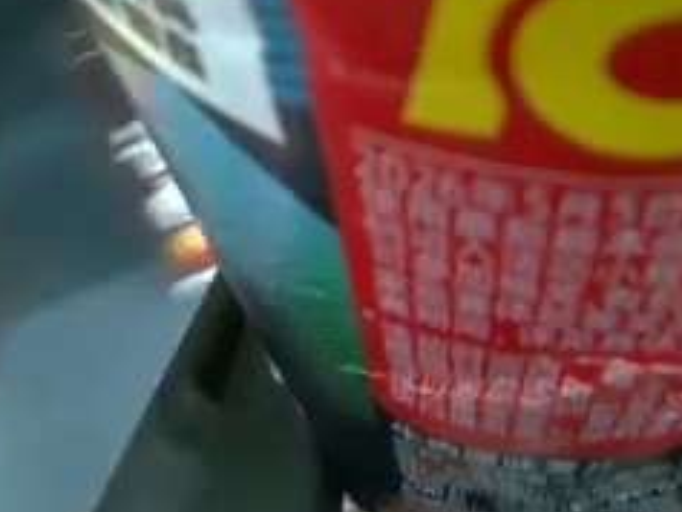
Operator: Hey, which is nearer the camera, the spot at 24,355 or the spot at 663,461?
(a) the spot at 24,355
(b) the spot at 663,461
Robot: b
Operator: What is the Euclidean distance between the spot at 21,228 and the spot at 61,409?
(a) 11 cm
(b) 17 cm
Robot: a
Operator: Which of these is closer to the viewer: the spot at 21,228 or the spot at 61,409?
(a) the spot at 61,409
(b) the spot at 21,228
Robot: a
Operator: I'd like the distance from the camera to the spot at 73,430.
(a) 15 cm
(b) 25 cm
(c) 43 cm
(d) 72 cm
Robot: c
